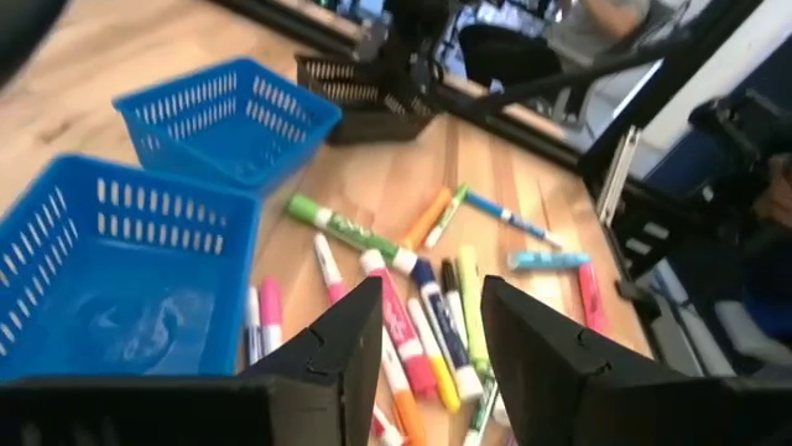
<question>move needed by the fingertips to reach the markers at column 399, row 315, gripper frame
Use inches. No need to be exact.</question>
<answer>0 inches left, 4 inches down, 7 inches forward</answer>
